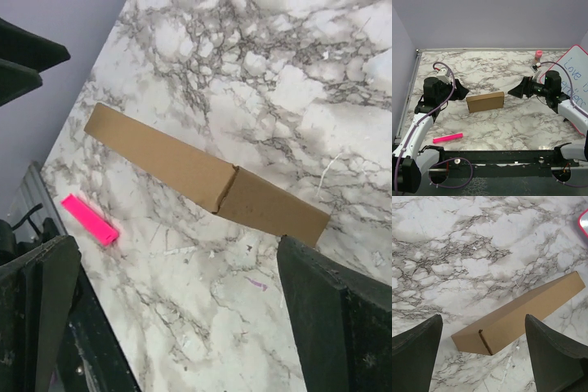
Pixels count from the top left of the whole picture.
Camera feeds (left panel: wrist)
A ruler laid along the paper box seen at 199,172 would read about 23.3 centimeters.
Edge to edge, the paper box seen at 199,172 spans 3.0 centimeters.
